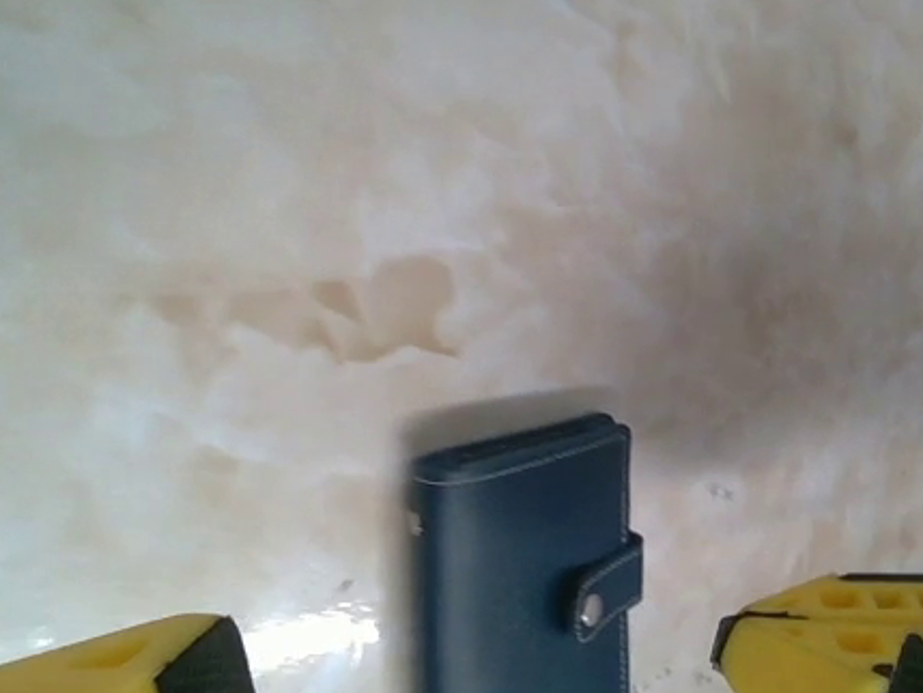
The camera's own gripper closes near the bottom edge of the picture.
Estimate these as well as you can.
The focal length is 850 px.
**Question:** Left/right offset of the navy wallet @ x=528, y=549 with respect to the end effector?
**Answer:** Left by 0.011 m.

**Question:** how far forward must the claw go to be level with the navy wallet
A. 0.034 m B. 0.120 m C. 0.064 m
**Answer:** B. 0.120 m

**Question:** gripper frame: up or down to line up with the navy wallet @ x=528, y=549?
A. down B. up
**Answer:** A. down

